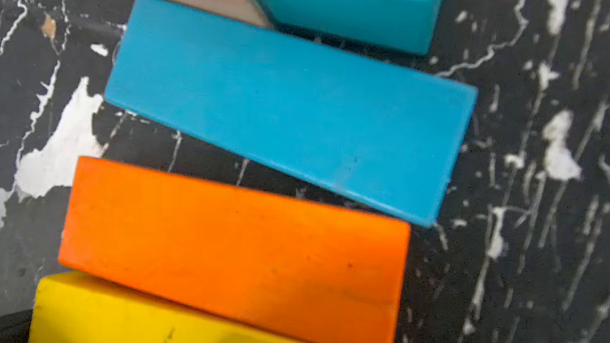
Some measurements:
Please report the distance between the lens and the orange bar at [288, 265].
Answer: 86 millimetres
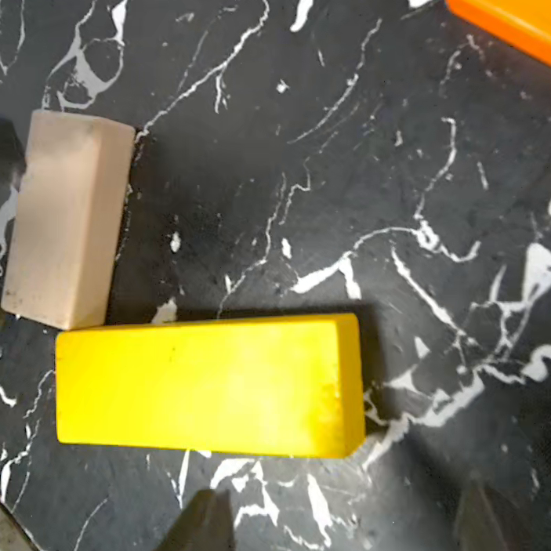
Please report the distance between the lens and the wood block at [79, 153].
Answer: 156 millimetres
